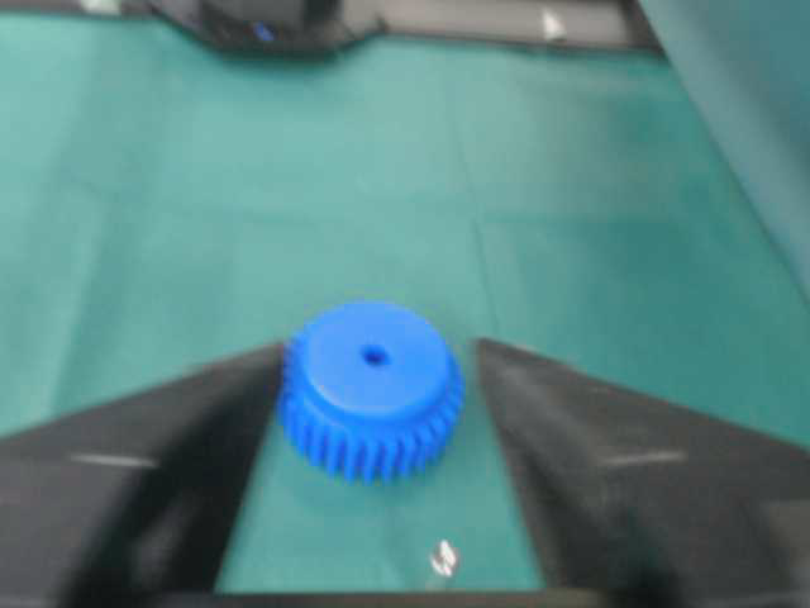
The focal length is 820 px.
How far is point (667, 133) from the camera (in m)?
0.65
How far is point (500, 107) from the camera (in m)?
0.64
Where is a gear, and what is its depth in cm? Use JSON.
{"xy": [371, 407], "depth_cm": 36.4}
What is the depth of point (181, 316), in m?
0.45
